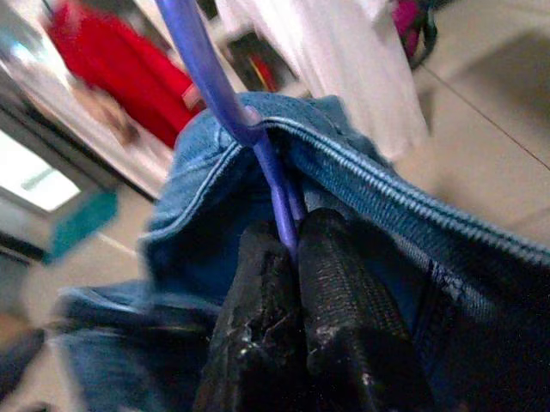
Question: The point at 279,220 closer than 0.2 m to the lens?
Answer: Yes.

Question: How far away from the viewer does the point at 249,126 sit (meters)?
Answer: Approx. 0.079 m.

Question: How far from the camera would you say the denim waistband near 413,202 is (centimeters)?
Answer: Approx. 7.5 cm.

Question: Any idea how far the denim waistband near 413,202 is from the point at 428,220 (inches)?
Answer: Approx. 0.2 in.

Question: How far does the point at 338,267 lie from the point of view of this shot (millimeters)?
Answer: Approx. 66 mm.

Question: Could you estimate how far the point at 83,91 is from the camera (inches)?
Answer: Approx. 35.8 in.

